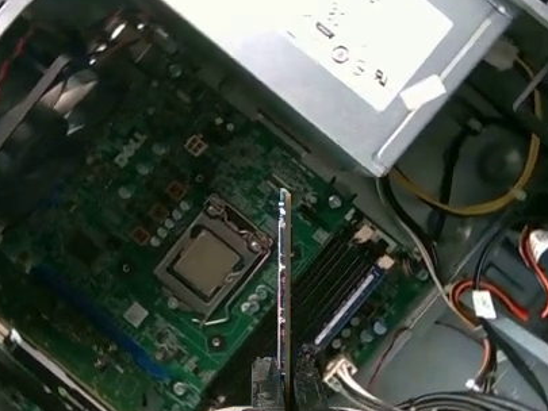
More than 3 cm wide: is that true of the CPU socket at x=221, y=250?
yes
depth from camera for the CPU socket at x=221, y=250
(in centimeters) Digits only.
33.9
